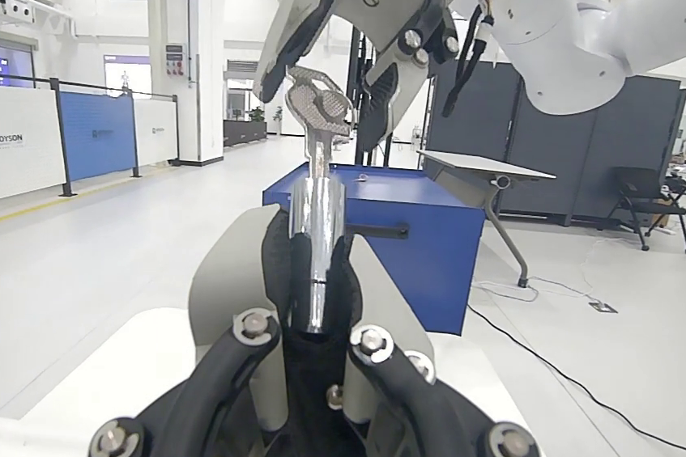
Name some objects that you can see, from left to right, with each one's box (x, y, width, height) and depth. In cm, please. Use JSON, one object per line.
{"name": "blue barrier panel", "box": [60, 91, 76, 89], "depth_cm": 453.6}
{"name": "white barrier panel", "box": [134, 99, 44, 66], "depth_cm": 576.2}
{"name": "blue metal cabinet", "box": [263, 164, 221, 170], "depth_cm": 71.2}
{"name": "white folding table", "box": [420, 150, 136, 137], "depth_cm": 257.6}
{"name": "dark grey partition", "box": [427, 63, 259, 161], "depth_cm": 392.6}

